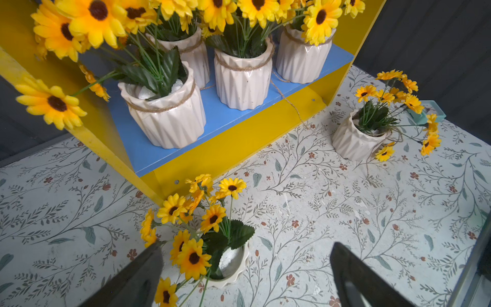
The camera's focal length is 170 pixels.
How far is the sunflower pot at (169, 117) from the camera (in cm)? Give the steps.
Physical size ~ 8.2 cm
Edge pixels: (134, 120), (201, 98)
Size in pixels = sqrt((201 - 134)**2 + (120 - 98)**2) = 71 px
Distance = focal length * physical size / size in pixels = 170 * 8.2 / 71 = 19.6 cm
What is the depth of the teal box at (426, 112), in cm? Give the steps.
Physical size ~ 7.7 cm
Edge pixels: (414, 122), (437, 105)
Size in pixels = sqrt((437 - 414)**2 + (122 - 105)**2) = 29 px
Distance = focal length * physical size / size in pixels = 170 * 7.7 / 29 = 45.1 cm
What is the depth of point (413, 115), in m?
0.491
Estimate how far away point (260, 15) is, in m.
0.150
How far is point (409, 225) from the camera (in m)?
0.342
